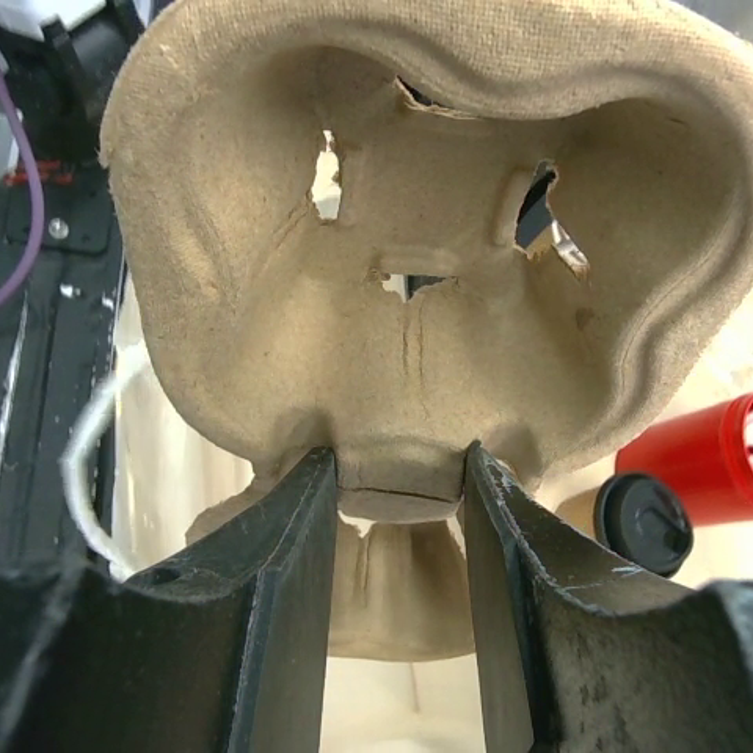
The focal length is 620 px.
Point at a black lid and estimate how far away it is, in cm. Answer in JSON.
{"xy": [640, 521], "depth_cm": 47.7}
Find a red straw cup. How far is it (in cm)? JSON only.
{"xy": [697, 451], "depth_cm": 51.8}
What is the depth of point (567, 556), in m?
0.082
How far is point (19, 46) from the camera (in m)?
0.374
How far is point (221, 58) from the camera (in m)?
0.077
